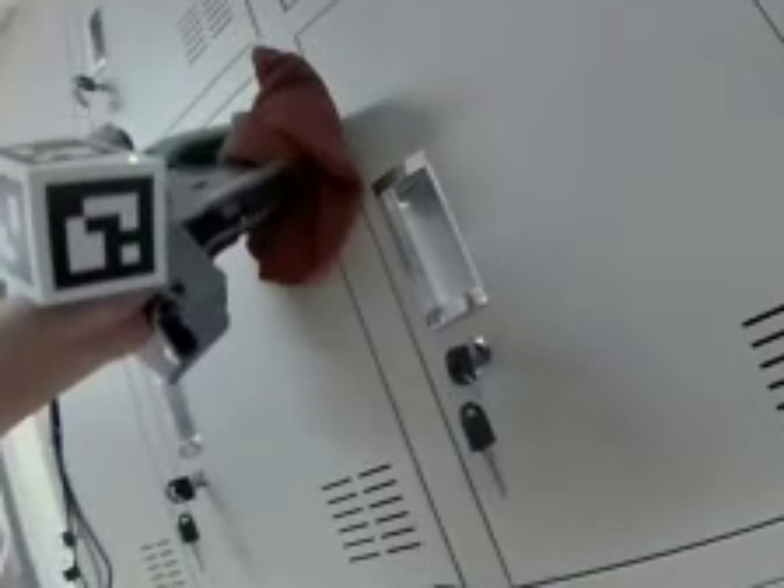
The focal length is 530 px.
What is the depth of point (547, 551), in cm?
27.9
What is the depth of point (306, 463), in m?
0.37
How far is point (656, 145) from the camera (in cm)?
24.3
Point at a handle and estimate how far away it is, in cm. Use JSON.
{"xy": [449, 288], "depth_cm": 30.5}
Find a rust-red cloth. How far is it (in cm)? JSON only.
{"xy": [295, 120], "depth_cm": 29.1}
